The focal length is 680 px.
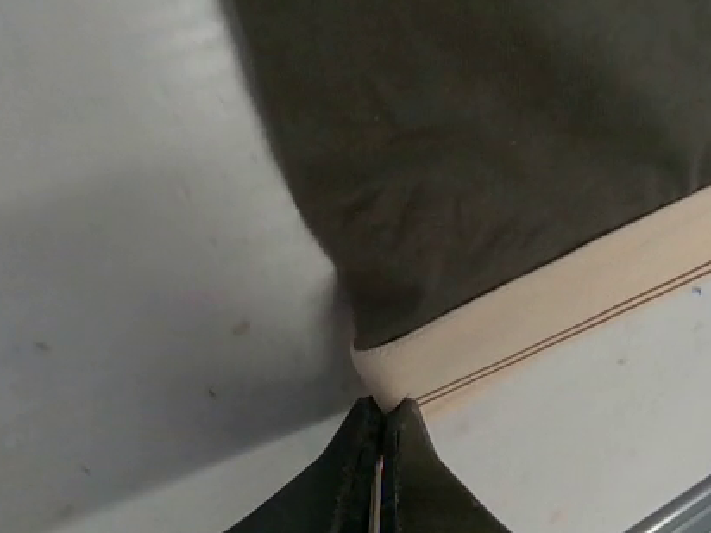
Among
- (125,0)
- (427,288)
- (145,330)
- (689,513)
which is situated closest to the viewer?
(125,0)

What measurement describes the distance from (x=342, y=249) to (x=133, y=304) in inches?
1.50

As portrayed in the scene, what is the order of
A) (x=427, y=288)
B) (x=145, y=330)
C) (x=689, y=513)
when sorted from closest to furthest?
(x=145, y=330) → (x=427, y=288) → (x=689, y=513)

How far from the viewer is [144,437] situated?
13.3cm

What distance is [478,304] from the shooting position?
5.96 inches

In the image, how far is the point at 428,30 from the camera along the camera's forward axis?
0.117 meters

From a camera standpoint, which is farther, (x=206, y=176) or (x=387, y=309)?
(x=387, y=309)

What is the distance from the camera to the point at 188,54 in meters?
0.101

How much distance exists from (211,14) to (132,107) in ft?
0.058

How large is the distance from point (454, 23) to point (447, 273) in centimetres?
5.0

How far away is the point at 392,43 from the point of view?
116 millimetres

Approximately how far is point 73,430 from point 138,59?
6.8 cm

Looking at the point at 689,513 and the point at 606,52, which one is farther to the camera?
the point at 689,513

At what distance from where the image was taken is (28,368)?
11.6 centimetres

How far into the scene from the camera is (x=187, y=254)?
0.117 m

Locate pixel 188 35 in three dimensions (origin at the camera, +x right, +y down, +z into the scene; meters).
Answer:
(-0.023, -0.033, 0.099)

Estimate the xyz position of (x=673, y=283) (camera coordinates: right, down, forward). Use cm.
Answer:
(9.2, 0.5, 18.5)

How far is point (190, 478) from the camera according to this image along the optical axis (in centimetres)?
14.4

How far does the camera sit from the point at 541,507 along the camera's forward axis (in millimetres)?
222

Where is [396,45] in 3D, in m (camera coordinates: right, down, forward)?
(0.007, -0.038, 0.116)

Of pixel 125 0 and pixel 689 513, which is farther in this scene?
pixel 689 513

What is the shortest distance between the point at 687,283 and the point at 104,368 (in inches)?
6.19

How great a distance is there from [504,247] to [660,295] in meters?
0.068
